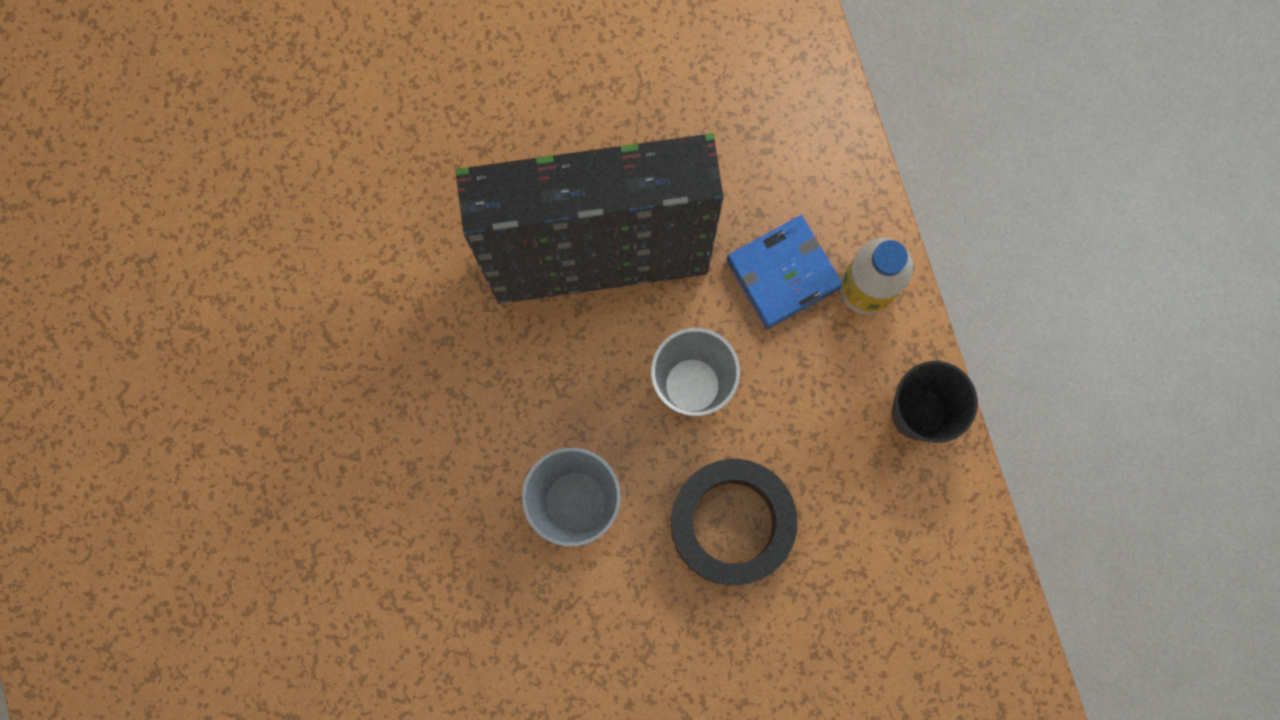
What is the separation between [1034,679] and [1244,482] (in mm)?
894

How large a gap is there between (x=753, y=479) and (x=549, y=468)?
0.19m

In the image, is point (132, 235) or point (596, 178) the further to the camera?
point (132, 235)

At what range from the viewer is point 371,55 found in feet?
4.85

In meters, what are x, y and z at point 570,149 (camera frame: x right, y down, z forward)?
(-0.068, -0.206, 1.464)

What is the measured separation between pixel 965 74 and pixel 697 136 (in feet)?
3.81

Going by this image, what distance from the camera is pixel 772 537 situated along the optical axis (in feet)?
4.49

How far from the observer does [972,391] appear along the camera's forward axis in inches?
52.83

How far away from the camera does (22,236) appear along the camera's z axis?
4.762 feet

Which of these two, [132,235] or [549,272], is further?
[132,235]

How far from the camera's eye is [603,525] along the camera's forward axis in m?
1.34

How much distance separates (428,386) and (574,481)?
0.17 meters

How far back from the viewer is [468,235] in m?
1.16

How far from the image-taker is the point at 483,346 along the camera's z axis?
1.44 metres

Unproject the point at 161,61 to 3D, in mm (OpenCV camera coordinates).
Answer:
(-473, -295, 1479)

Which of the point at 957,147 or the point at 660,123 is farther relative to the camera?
the point at 957,147

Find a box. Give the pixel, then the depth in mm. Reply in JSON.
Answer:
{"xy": [593, 217], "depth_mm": 1165}

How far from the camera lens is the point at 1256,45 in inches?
87.46
